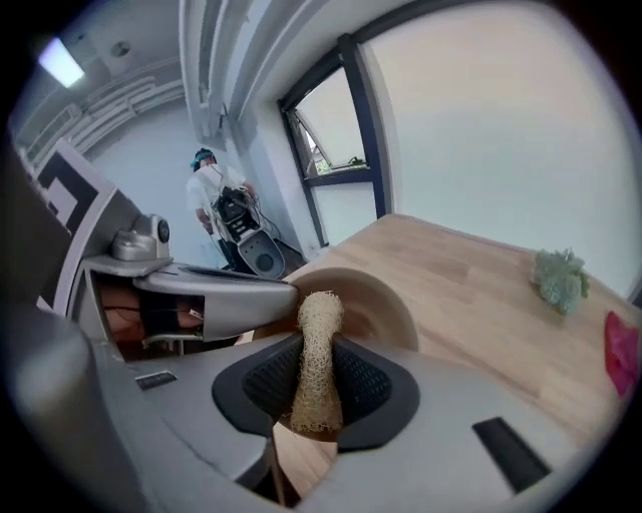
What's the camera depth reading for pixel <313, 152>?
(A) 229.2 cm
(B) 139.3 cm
B
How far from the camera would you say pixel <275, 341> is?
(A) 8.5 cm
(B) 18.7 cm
A
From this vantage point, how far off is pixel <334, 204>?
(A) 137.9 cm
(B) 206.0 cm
A
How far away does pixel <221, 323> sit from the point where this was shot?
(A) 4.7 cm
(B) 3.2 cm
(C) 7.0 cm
C
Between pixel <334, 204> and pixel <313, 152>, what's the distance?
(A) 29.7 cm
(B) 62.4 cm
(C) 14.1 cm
B
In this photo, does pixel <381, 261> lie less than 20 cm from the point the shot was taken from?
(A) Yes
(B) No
B
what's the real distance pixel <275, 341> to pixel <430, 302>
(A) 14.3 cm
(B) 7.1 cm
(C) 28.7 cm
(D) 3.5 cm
C
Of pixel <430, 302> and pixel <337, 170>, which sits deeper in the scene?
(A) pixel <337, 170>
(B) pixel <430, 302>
A
